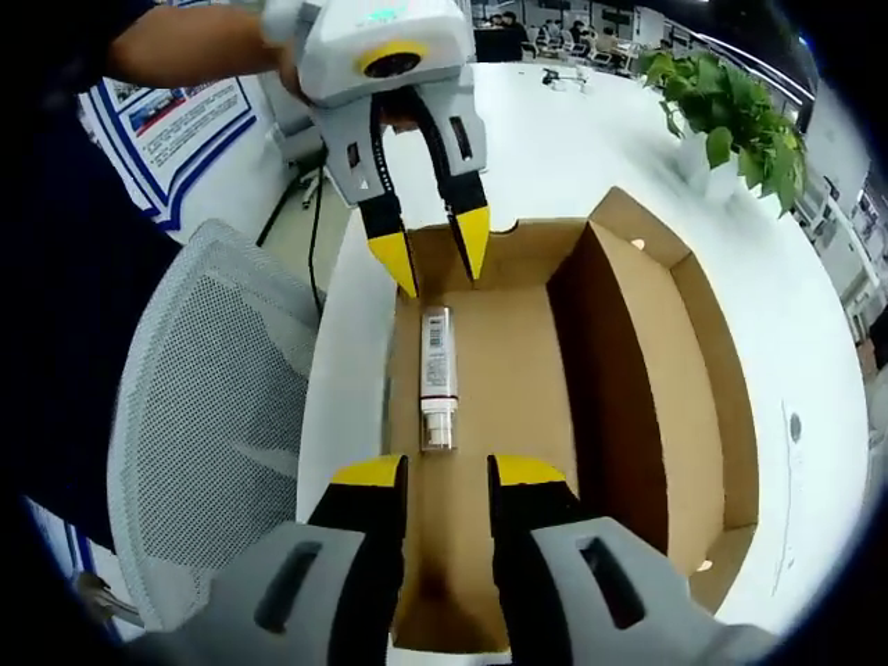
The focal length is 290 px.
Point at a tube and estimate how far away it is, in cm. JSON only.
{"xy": [439, 398], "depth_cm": 21.2}
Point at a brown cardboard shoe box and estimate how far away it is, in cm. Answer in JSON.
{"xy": [600, 371], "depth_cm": 19.9}
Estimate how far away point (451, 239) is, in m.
0.23
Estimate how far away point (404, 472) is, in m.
0.10
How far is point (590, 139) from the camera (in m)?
0.45
